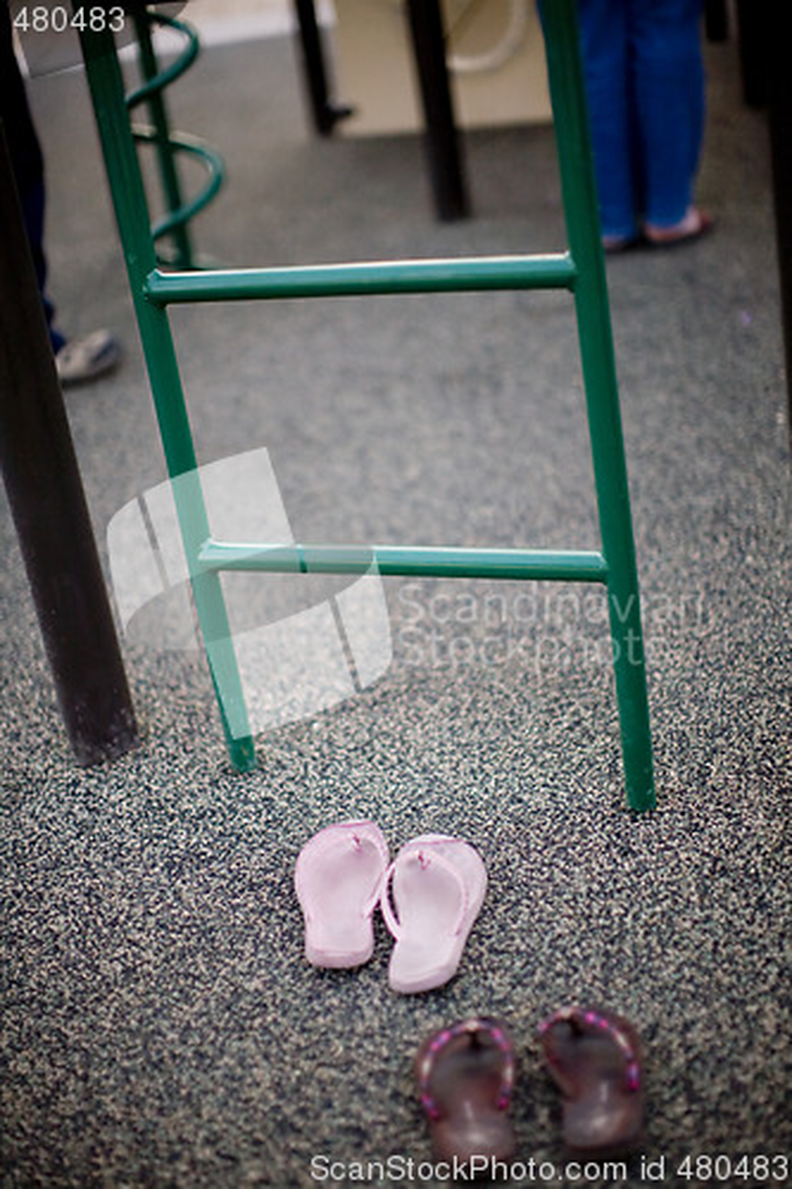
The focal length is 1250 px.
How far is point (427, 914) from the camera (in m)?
1.165
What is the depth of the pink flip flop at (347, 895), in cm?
120.6
